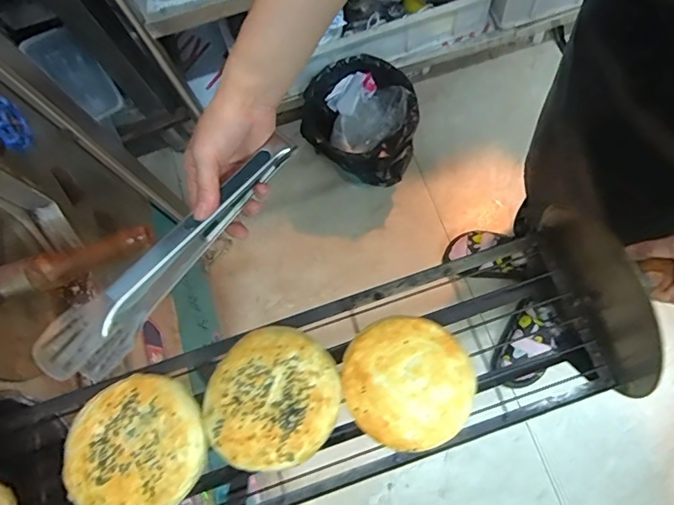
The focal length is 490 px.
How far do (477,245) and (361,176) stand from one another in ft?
0.998

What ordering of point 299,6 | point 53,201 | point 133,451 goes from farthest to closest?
point 53,201 > point 133,451 > point 299,6

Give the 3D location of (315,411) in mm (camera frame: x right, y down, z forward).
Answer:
(-18, 136, 418)

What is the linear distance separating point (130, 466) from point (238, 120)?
0.304 metres

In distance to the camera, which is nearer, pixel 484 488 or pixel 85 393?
pixel 85 393

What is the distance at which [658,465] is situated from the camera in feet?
3.132

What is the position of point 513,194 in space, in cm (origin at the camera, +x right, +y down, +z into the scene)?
(44.0, -14.4, 118.6)

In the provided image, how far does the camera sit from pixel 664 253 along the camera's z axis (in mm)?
426

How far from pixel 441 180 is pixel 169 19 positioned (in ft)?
2.220

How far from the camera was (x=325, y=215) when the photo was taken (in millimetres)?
1216

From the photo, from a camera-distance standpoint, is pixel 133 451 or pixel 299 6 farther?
pixel 133 451

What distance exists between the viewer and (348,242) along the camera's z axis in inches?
46.28

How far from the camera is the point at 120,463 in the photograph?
0.424 metres

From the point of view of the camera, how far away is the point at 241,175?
17.55 inches

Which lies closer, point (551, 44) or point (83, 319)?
point (83, 319)

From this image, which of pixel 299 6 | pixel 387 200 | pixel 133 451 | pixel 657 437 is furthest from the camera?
pixel 387 200

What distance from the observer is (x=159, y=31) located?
874 mm

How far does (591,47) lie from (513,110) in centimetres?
72.5

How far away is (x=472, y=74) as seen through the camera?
127.9cm

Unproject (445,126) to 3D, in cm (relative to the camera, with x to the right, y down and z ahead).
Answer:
(28.1, -32.3, 123.6)

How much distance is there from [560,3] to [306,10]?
3.132 ft

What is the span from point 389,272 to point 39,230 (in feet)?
2.422

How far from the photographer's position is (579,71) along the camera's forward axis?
576 millimetres
